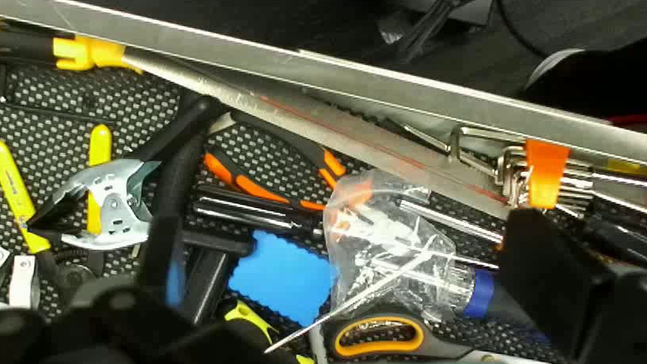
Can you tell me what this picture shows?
It shows a cluttered metal drawer of hand tools, including a spring clamp, orange-and-black handled tools, hex keys and a clear plastic bag, on a textured black liner.
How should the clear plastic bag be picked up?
Gently, so it doesn't tear or spill.
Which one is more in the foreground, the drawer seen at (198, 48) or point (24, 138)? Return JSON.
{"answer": "drawer seen at (198, 48)"}
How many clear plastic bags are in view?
There is one clear plastic bag.
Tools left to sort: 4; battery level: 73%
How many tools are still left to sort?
There are 4 tools left to sort.
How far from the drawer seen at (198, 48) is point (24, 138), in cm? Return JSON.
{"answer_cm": 17}
